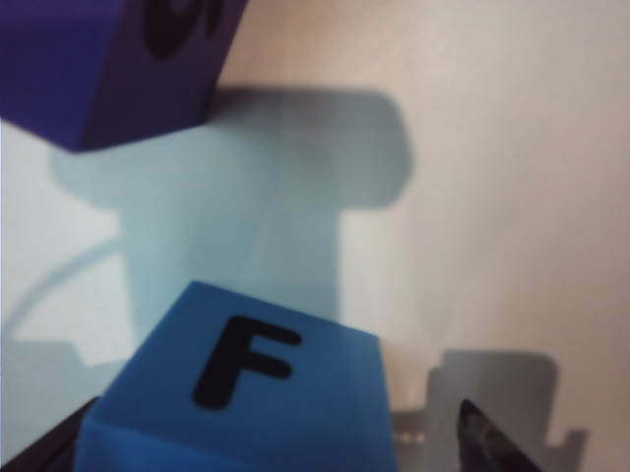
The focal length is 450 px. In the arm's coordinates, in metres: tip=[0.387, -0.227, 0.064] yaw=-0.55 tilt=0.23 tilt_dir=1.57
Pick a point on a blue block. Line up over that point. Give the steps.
Blue block: at (245, 393)
Where the gripper would land: (301, 347)
Error right in the image ≈ -0.004 m
Error up in the image ≈ 0.013 m (measured in the arm's xy plane; from this camera angle, the point appears below the landing spot)
Image right, in the arm's axes = (cos(yaw), sin(yaw)) = (cos(-0.55), sin(-0.55)) = (0.853, -0.523)
Image up, in the arm's axes = (-sin(yaw), cos(yaw)) = (0.523, 0.853)
Move = error right · image right + error up · image up = -0.004 · (0.853, -0.523) + 0.013 · (0.523, 0.853) = (0.003, 0.013) m
Goal = tip + move = (0.387, -0.227) + (0.003, 0.013) = (0.390, -0.214) m
Distance to move = √(0.003² + 0.013²) = 0.013 m
Lined up already (within 0.02 m)? 0.013 < 0.02, so yes
